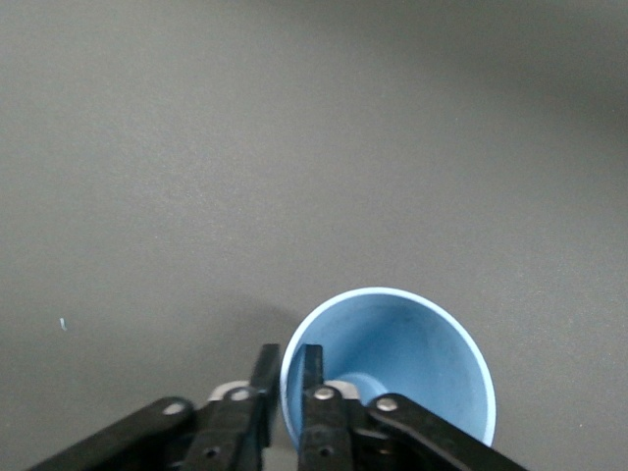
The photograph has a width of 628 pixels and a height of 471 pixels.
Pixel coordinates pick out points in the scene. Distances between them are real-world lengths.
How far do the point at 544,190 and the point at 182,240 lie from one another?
0.842ft

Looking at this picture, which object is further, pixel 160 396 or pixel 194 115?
pixel 194 115

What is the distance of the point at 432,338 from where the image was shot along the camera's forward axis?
6.65 inches

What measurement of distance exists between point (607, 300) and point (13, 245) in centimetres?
40.4

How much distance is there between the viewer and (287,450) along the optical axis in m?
0.23

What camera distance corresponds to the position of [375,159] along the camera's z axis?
27.3 centimetres

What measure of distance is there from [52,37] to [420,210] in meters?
0.31

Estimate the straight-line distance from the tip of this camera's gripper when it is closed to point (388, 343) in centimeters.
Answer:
5.6

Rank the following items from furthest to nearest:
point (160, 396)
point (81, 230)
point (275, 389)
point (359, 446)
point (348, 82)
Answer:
point (348, 82) > point (81, 230) > point (160, 396) > point (275, 389) > point (359, 446)

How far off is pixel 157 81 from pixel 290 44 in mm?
105

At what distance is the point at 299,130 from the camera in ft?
0.91

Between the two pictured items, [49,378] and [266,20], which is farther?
[266,20]

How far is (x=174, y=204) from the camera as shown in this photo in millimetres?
265

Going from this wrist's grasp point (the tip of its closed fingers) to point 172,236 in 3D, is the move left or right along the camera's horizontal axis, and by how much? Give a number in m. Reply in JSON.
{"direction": "left", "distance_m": 0.089}

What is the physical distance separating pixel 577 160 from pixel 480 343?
15.3cm

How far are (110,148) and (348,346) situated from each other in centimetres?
21.9

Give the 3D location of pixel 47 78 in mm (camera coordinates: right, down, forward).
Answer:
(-203, -122, 285)

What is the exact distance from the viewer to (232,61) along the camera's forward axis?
289mm

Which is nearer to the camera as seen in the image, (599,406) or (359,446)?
(359,446)

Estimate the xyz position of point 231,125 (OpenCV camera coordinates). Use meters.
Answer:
(-0.063, -0.084, 0.278)

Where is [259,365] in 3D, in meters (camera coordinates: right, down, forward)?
(-0.022, 0.048, 0.145)

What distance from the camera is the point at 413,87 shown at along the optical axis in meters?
0.28

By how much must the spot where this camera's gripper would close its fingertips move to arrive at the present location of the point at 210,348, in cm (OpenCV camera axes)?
(-5.8, 0.8, 8.1)

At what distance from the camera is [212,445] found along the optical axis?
3.55 inches

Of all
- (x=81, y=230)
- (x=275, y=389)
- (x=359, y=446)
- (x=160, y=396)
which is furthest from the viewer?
(x=81, y=230)

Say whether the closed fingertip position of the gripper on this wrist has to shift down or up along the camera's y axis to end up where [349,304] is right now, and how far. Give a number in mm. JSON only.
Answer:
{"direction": "up", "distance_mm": 33}

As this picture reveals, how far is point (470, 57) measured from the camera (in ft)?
0.96
